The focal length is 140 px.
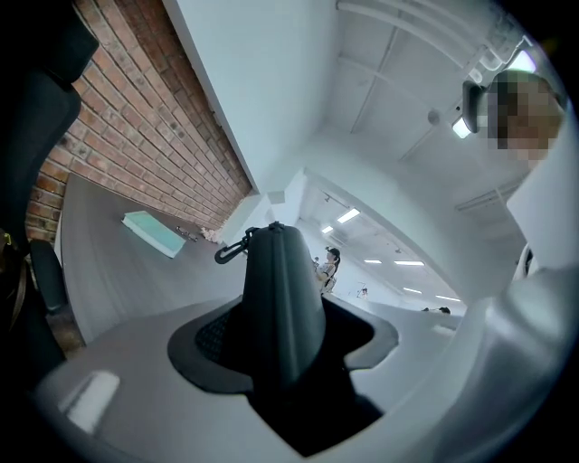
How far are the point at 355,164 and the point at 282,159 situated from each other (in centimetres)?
109.4

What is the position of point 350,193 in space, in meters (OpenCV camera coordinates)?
(0.864, -0.485, 1.714)

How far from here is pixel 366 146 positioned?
1859 mm

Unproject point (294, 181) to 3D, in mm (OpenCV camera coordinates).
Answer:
(104, -635, 1756)

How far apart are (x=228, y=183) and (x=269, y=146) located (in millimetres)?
511

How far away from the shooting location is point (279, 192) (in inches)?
64.61

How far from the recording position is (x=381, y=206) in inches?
65.98

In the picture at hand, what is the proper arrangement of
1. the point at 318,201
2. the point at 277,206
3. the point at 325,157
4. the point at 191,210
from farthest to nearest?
1. the point at 318,201
2. the point at 277,206
3. the point at 325,157
4. the point at 191,210

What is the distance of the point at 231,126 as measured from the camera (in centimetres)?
66.1

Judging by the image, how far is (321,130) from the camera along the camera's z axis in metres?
1.92

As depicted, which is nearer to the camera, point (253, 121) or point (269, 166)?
point (253, 121)

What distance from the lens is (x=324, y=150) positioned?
1.84 meters

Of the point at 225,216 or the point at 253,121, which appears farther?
the point at 225,216

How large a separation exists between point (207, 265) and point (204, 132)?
2.559 feet

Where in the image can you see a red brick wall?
(137, 153)

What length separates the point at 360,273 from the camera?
19.261 ft

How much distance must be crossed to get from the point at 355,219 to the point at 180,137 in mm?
4697

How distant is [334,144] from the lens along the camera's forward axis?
1.86 metres
